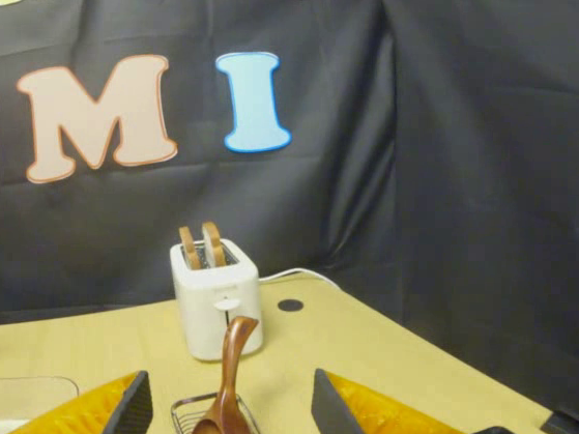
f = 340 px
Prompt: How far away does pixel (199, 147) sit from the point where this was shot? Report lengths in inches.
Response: 13.7 in from the camera.

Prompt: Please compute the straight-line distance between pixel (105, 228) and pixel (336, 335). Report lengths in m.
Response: ~0.268 m

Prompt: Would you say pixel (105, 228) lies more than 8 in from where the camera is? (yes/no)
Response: yes

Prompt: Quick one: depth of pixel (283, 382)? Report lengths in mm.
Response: 205 mm or so.

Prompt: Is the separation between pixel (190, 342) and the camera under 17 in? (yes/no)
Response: yes

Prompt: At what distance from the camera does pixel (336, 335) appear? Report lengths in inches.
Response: Estimated at 10.5 in.

